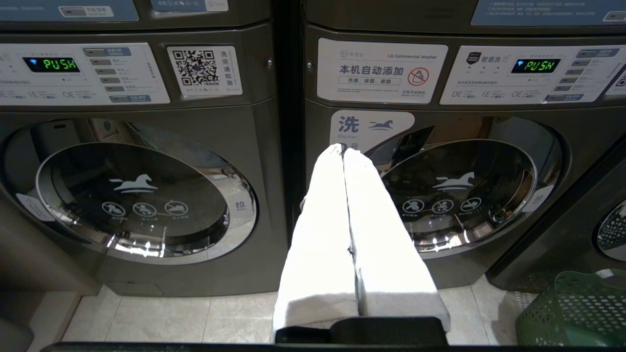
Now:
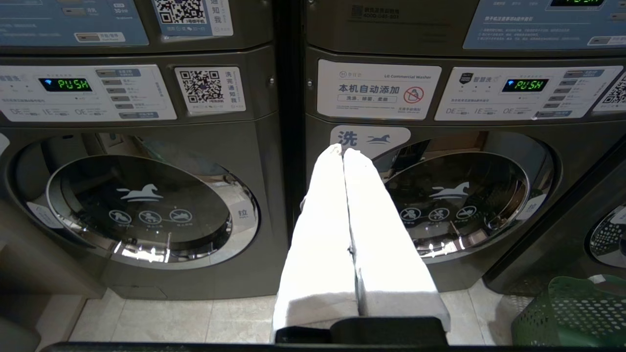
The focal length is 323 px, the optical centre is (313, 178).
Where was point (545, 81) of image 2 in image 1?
[556, 61]
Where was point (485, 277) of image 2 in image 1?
[488, 273]
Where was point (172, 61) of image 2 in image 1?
[164, 39]
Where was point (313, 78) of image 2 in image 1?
[312, 59]
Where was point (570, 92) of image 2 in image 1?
[583, 73]
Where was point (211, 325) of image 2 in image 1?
[208, 322]
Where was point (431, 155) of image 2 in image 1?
[435, 142]
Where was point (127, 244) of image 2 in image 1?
[120, 237]
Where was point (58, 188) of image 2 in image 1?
[48, 178]
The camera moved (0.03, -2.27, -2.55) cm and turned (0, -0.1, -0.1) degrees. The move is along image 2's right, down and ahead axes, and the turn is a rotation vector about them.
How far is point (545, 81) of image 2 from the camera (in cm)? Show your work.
In image 1: (556, 61)
Lens distortion: small
Without the rotation = (556, 61) rotated by (0, 0.1, 0.1) degrees = (557, 61)
Shift in y = 61 - 81 = -20 px
Pixels from centre = 61 - 178 = -117 px
Depth = (focal length * move down - pixels from centre * move ahead) / shift = (323 * (-2.27) - (-117) * (-2.55)) / (-20) = (-733.21 - 298.35) / (-20) = -1031.56 / (-20) = 51.6 cm
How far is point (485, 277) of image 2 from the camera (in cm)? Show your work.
In image 1: (488, 273)
Lens distortion: small
Without the rotation = (488, 273) rotated by (0, 0.1, 0.1) degrees = (489, 273)
Shift in x = 489 - 485 = 4 px, too small to triangulate
Depth ≈ 126.5 cm
